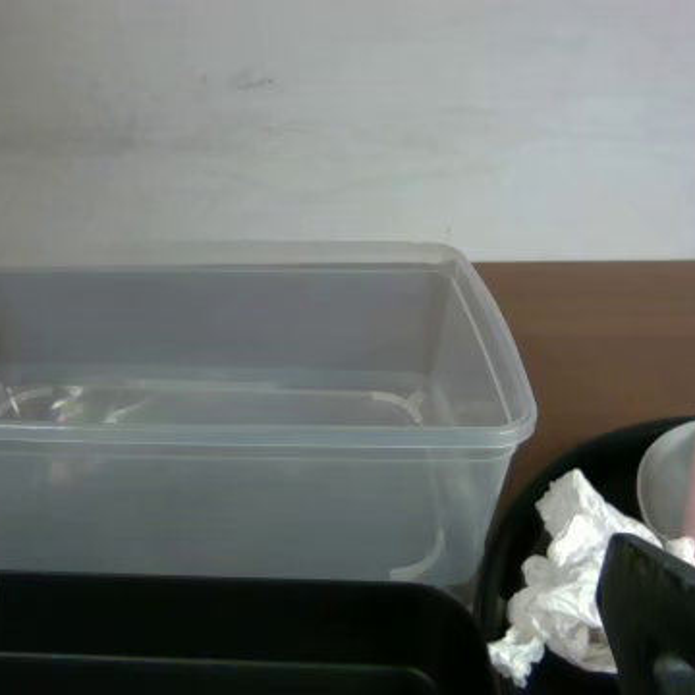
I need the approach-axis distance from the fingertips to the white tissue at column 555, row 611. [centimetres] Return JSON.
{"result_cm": 9.3}
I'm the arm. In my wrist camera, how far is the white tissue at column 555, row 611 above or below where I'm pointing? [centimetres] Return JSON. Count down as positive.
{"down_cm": 11.5}
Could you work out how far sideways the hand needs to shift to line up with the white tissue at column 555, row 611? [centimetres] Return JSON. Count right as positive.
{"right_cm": 9.4}
